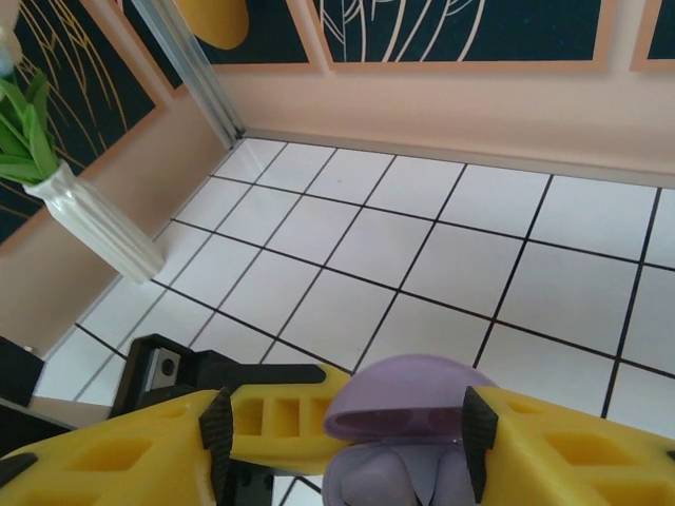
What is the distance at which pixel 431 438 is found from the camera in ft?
0.354

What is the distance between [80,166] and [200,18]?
0.284 meters

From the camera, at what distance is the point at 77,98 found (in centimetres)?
58.4

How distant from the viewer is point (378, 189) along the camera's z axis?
0.545 metres

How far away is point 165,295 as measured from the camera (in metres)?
0.552

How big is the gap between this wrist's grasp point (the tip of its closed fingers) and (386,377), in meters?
0.013

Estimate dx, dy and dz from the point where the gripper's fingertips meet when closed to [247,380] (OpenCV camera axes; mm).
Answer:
(-30, 4, 38)

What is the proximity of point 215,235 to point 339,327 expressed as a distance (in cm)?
25.8

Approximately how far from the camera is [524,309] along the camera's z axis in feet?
1.259

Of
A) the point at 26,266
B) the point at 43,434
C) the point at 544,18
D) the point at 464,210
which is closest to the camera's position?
the point at 43,434

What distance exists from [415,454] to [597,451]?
51 millimetres

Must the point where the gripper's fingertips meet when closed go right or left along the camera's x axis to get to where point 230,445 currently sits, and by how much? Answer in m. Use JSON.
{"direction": "left", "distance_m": 0.026}

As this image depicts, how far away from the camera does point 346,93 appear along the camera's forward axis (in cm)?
58.9

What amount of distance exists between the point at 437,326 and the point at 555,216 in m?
0.174

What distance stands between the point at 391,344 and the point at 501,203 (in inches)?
8.06

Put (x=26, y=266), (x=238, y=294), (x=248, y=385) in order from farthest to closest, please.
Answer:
(x=26, y=266)
(x=238, y=294)
(x=248, y=385)

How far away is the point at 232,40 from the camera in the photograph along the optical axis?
2.053 ft

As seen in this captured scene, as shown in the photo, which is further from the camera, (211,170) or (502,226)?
(211,170)

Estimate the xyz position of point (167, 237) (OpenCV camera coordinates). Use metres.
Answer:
(-0.258, -0.030, 0.631)

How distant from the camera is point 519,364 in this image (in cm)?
35.5

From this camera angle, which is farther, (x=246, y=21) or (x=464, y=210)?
(x=246, y=21)

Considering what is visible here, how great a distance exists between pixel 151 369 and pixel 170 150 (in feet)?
2.117

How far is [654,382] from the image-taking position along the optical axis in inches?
12.41

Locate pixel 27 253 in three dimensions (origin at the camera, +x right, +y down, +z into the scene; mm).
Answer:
(-426, -5, 568)

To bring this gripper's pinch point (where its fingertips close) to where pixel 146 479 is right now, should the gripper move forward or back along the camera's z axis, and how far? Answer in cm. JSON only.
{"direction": "back", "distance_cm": 3.5}

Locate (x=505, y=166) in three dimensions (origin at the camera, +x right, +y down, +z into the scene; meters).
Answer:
(0.203, -0.110, 0.500)

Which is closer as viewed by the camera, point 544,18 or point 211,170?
point 544,18
